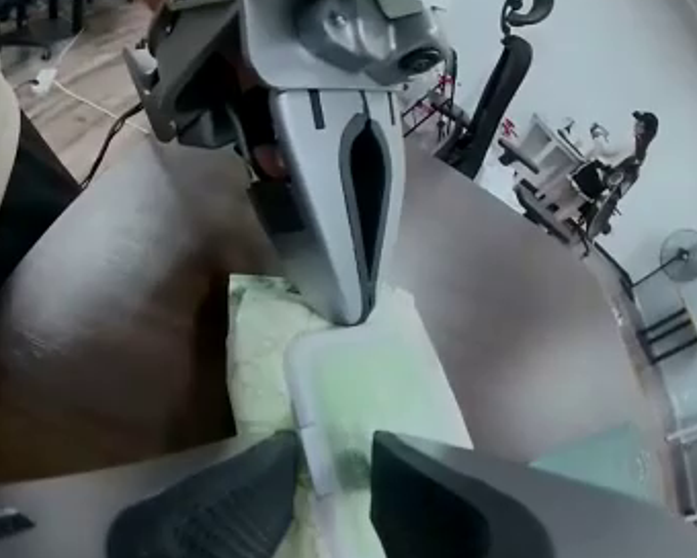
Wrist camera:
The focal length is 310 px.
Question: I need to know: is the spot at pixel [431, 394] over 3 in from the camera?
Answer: yes

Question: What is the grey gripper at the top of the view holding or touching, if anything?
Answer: The edge of a pale, rounded rectangular object.

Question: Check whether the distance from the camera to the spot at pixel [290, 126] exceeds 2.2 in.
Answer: yes

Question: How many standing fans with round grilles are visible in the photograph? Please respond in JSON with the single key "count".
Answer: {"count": 1}

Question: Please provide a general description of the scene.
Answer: A grey robotic gripper reaches down over a brown table, where a pale, rounded rectangular object rests on light greenish material. The dark fingers of another gripper extend in from the bottom of the view. In the background are a wooden floor, a pale wall and assorted equipment, including a fan.

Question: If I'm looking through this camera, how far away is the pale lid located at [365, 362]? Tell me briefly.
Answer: Looks like 5.2 in.

